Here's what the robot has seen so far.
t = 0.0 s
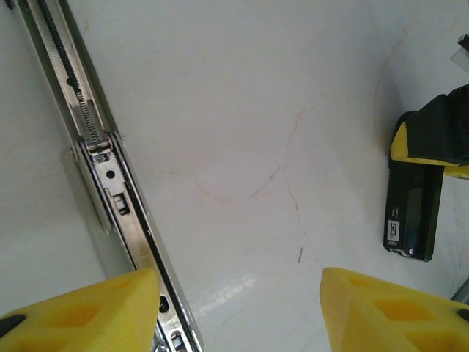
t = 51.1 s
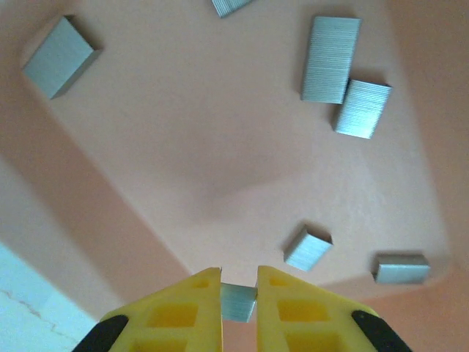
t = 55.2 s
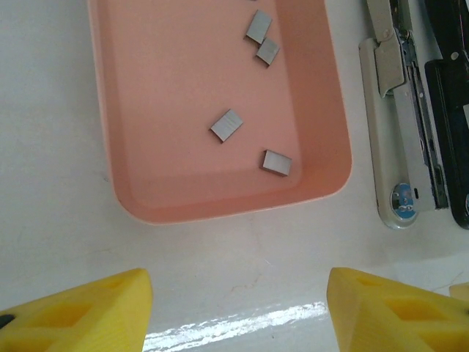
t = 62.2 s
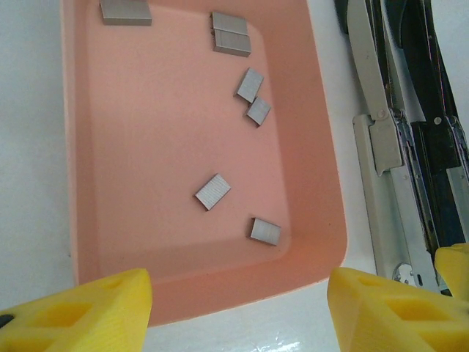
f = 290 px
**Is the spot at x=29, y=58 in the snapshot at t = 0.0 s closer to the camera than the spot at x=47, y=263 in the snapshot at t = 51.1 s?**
nope

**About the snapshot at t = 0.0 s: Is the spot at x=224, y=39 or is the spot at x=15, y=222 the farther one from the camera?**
spot at x=224, y=39

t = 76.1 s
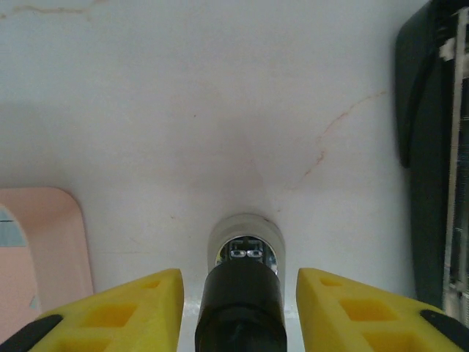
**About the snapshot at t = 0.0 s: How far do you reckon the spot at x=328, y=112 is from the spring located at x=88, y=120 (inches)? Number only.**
7.9

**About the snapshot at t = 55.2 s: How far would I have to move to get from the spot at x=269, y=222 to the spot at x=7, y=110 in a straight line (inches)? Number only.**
6.4

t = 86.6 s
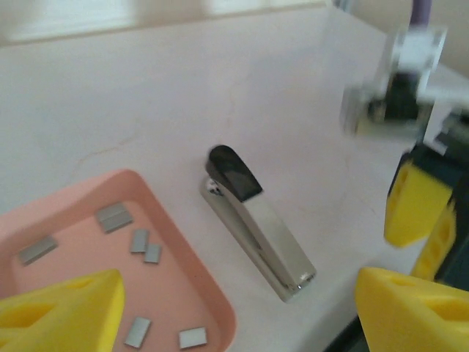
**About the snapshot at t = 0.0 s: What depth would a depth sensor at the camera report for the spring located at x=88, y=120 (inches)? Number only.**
5.4

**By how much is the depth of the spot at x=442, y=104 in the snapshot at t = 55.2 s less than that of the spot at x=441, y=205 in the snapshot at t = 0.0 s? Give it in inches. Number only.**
4.1

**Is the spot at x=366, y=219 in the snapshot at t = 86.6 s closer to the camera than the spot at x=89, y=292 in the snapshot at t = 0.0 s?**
nope

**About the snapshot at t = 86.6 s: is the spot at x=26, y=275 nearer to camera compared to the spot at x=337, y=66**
yep

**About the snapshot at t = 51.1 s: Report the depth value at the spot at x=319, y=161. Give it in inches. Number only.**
4.1

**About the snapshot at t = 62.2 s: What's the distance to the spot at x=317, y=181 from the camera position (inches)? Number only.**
6.6

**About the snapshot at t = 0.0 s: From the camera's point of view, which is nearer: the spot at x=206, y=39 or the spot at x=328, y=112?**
spot at x=206, y=39

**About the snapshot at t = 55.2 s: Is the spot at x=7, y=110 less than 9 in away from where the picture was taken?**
yep

